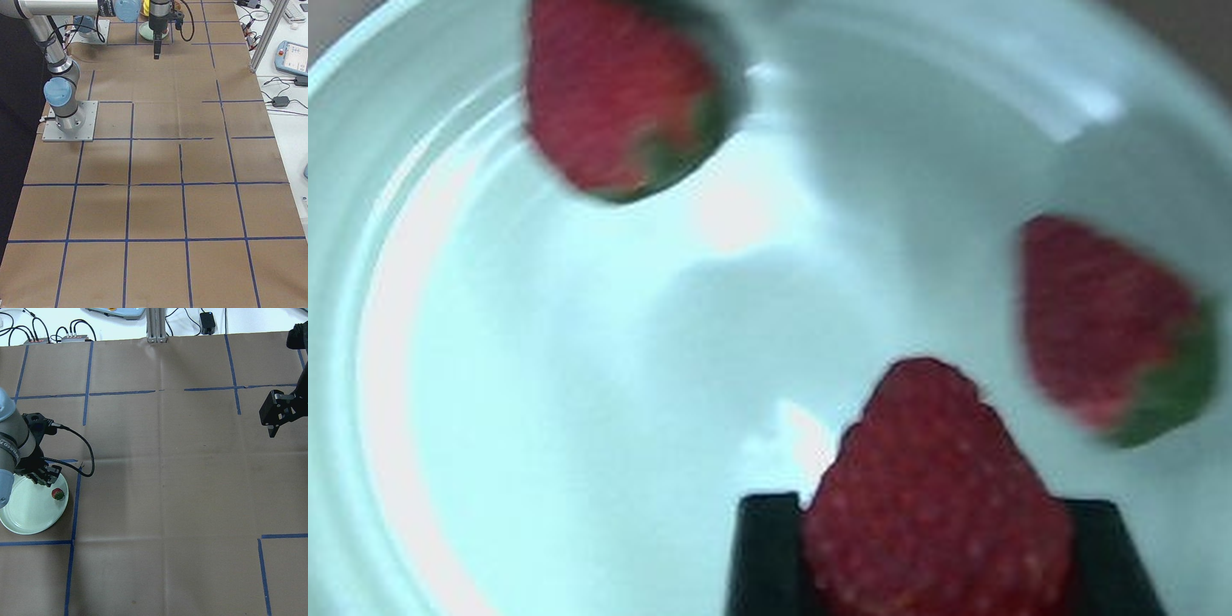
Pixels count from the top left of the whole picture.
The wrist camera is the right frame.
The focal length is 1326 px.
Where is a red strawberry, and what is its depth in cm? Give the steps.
Location: (944, 554)
Edges: (805, 548), (1074, 548)
Apparent size = 1074 - 805 = 269 px
True size ~ 2.8 cm
Depth = focal length * true size / apparent size = 1326 * 2.8 / 269 = 13.8 cm
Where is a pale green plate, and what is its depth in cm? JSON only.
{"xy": [539, 438], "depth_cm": 24.5}
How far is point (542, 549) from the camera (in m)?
0.25
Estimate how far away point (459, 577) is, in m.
0.25
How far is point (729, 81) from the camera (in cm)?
22.3
